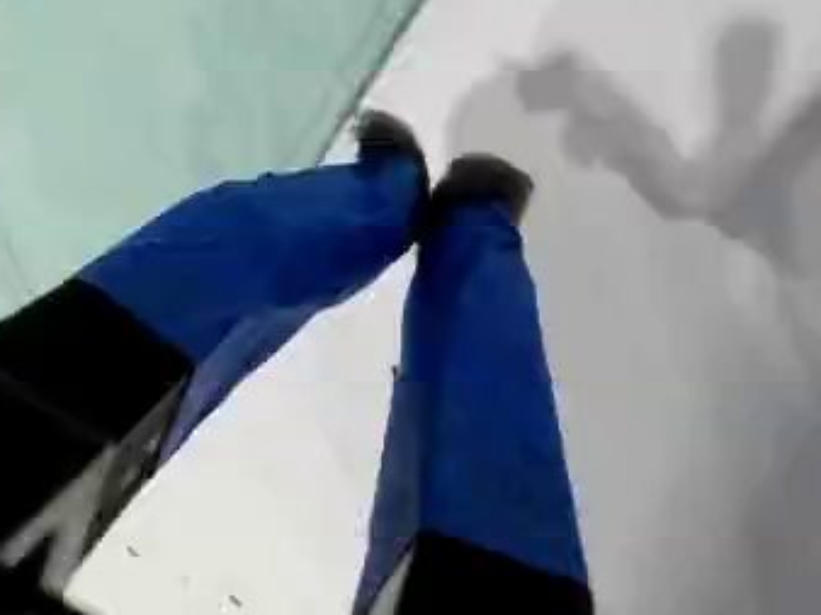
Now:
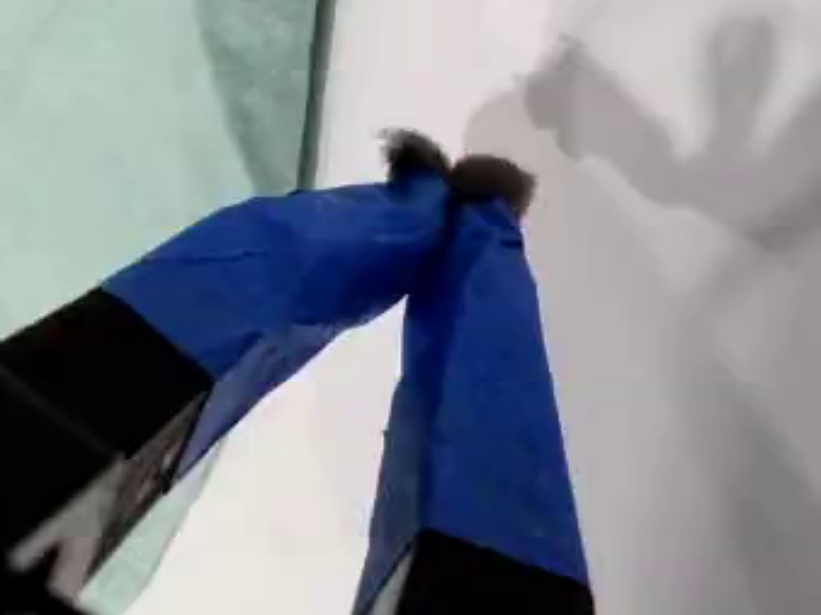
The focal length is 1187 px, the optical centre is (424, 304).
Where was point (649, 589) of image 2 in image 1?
[660, 570]
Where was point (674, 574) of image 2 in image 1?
[687, 559]
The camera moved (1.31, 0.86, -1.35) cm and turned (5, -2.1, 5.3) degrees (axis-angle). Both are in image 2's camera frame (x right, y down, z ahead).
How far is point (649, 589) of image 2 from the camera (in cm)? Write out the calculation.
In image 1: (660, 570)
Lens distortion: small
With the camera's turn undone = (660, 570) rotated by (-5, 2.1, -5.3) degrees = (741, 658)
Shift in x = 741 − 649 = 92 px
Pixels from centre = 741 − 424 = 317 px
Depth = (focal length × move right − pixels from centre × move ahead) ÷ shift = (1187 × 1.31 − 317 × (-1.35)) ÷ 92 = (1554.97 − (-427.95)) ÷ 92 = 1982.92 ÷ 92 = 21.6 cm
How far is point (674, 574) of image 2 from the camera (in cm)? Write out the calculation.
In image 1: (687, 559)
Lens distortion: small
With the camera's turn undone = (687, 559) rotated by (-5, 2.1, -5.3) degrees = (768, 644)
Shift in x = 768 − 674 = 94 px
Pixels from centre = 768 − 424 = 344 px
Depth = (focal length × move right − pixels from centre × move ahead) ÷ shift = (1187 × 1.31 − 344 × (-1.35)) ÷ 94 = (1554.97 − (-464.4)) ÷ 94 = 2019.37 ÷ 94 = 21.5 cm
